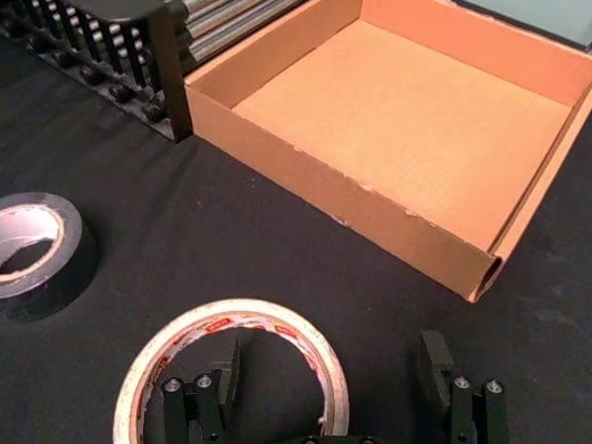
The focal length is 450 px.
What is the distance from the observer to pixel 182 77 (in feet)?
0.859

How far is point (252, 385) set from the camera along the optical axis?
19.4 centimetres

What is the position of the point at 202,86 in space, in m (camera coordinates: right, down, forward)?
(-0.056, -0.081, 0.269)

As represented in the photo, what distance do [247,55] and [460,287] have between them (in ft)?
0.636

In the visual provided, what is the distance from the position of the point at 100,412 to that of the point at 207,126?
0.537 ft

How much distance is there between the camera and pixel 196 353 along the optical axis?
0.663ft

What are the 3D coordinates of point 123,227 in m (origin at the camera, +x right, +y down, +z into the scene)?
(-0.093, 0.003, 0.244)

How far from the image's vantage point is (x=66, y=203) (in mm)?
222

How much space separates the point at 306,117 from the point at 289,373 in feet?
0.561

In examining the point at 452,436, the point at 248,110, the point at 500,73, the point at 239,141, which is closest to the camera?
the point at 452,436

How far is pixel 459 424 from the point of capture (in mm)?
142

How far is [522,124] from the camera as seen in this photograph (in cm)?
29.9

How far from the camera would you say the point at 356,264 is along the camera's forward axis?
23.1 centimetres

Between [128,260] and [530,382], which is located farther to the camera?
[128,260]

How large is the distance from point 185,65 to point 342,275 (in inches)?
5.91

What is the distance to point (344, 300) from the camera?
0.716 ft

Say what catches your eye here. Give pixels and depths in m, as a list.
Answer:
- white tape (290, 329): 0.203 m

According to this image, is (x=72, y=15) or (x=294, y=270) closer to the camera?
(x=294, y=270)
